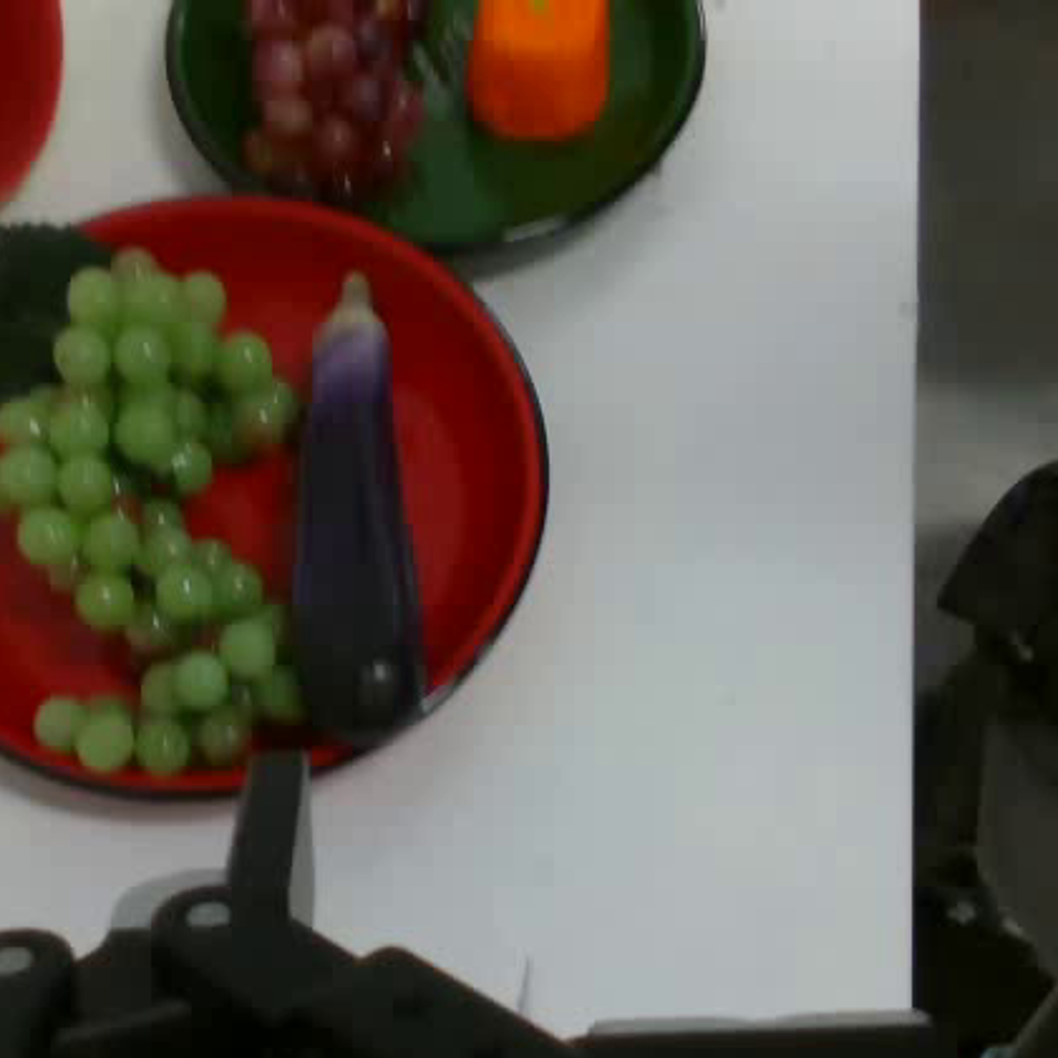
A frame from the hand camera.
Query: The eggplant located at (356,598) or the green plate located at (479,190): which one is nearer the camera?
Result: the eggplant
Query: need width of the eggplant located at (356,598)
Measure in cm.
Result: ~3.6 centimeters
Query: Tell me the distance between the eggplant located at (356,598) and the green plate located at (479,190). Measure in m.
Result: ~0.228 meters
